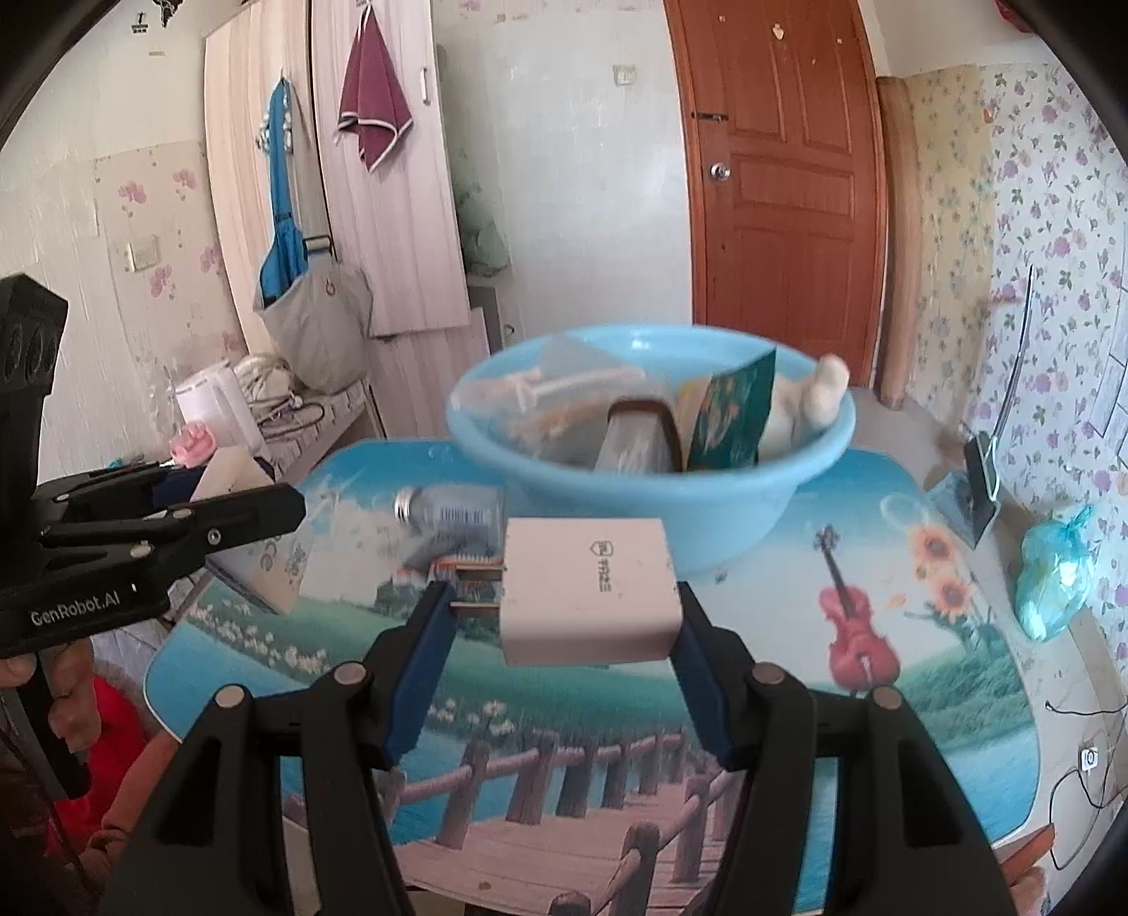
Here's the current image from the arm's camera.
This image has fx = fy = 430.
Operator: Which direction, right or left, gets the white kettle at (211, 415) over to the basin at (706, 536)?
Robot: right
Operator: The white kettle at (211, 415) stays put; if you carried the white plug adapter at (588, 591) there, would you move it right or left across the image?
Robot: left
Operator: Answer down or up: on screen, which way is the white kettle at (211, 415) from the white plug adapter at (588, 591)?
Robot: up
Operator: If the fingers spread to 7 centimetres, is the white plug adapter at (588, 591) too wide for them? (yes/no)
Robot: No.
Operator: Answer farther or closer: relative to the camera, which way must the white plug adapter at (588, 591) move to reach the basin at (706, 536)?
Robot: farther
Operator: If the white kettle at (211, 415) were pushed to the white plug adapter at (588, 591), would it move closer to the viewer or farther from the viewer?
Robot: closer
